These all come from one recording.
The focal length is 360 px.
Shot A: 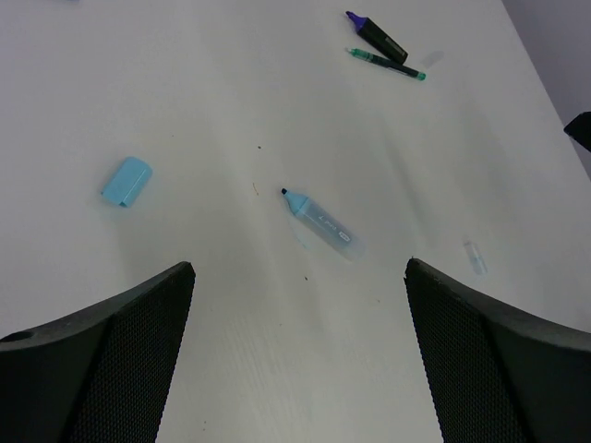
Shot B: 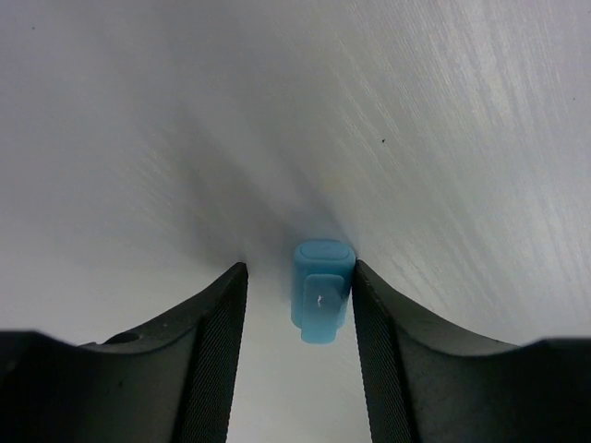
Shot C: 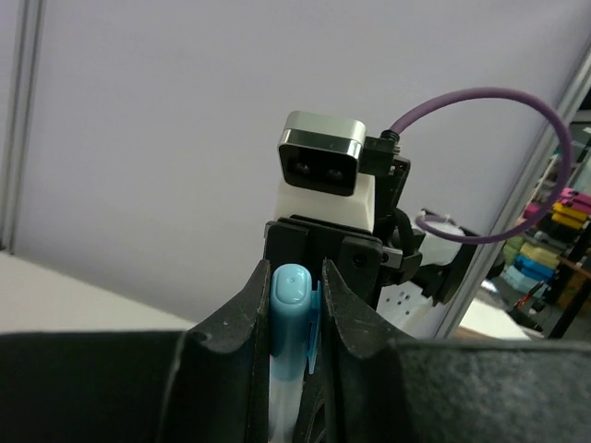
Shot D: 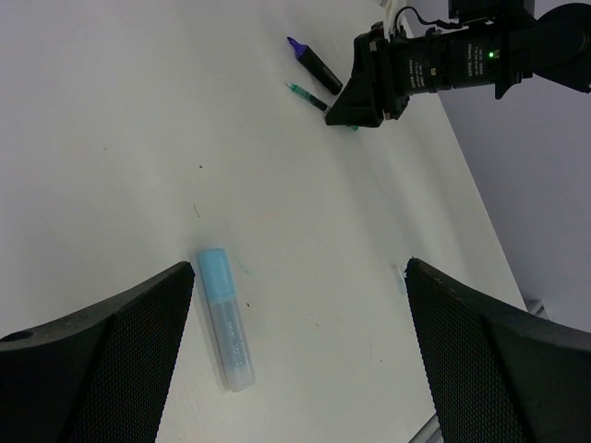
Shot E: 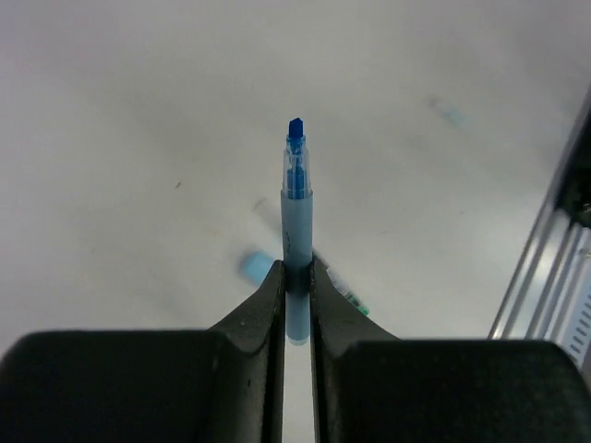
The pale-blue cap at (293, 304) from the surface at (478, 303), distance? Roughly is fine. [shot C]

~53in.

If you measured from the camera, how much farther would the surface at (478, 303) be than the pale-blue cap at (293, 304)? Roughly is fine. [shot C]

~46in.

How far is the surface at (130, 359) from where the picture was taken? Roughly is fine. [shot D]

~4in.

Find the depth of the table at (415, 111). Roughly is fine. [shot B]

~4in.

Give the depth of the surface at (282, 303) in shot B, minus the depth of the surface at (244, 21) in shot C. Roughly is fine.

-20in.

